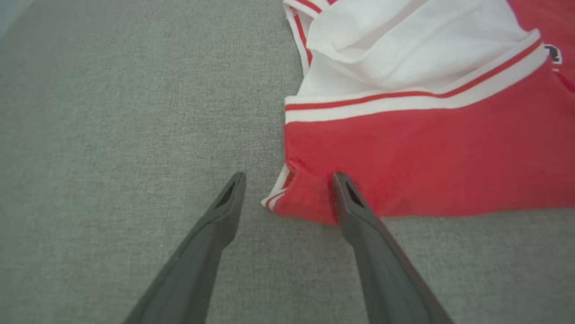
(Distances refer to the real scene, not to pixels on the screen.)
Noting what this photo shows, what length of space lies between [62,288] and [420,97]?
0.657ft

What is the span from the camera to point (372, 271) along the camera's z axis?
0.064 meters

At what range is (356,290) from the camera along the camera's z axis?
0.096m

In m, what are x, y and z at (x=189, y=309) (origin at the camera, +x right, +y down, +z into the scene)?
(-0.025, 0.040, 0.056)

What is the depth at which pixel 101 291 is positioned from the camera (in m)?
0.095

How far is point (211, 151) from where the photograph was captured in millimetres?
119

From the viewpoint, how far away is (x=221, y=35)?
0.159 metres

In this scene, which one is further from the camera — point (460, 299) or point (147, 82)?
point (147, 82)

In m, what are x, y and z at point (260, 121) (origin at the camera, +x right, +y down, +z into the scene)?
(-0.014, -0.020, 0.126)

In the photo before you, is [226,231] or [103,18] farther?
[103,18]

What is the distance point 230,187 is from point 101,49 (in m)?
0.163

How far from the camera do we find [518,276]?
9.7 centimetres

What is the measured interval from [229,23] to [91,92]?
106 mm

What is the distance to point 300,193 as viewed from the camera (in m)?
0.103

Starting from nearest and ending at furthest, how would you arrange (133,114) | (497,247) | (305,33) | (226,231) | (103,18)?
(226,231), (497,247), (133,114), (305,33), (103,18)

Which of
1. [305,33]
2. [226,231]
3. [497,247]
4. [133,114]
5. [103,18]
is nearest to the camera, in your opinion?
[226,231]

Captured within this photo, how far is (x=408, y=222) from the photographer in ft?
0.348

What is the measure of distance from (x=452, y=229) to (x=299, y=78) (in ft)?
0.383

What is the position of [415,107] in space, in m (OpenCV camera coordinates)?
(0.069, -0.026, 0.115)

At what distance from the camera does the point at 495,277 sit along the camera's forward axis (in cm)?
9.7

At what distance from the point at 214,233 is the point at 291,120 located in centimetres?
6.9

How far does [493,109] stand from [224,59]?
0.531 ft

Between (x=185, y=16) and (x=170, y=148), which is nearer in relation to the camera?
(x=170, y=148)
